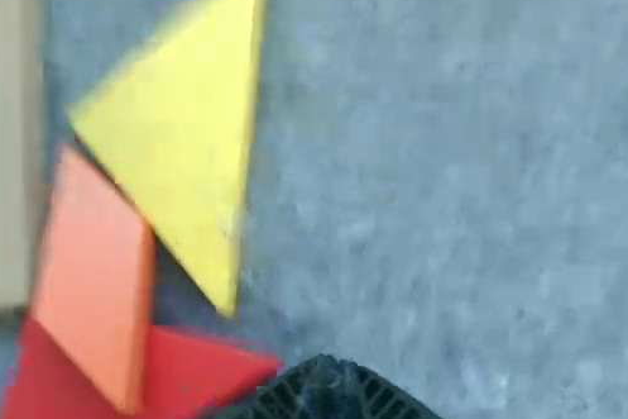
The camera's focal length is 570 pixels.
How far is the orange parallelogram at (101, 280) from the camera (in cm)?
14.9
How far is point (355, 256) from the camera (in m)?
0.156
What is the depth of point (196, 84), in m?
0.164
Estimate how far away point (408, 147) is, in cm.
16.1
